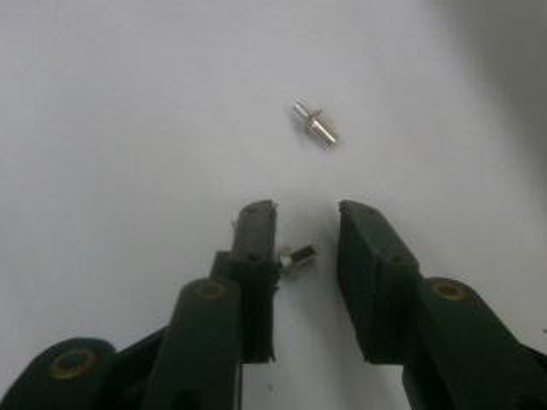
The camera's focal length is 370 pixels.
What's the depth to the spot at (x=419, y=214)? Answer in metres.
Its depth is about 0.113 metres.
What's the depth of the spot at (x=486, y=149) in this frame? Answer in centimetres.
11.4 centimetres.
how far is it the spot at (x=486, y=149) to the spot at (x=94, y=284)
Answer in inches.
Around 5.1 inches.
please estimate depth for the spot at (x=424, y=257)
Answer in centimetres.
11.1 centimetres.
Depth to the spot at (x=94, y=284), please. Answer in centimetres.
Maybe 11.6 centimetres.
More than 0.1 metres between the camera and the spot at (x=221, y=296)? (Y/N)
N
